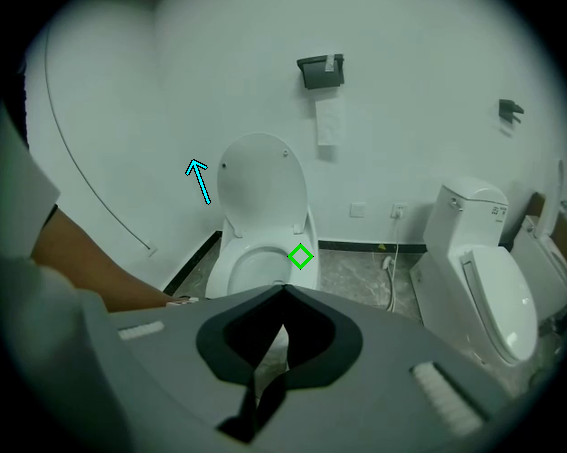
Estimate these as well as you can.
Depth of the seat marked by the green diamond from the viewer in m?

0.478 m from the camera.

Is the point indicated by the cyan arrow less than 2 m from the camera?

Yes

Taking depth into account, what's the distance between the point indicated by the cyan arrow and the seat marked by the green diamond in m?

Approximately 1.033 m.

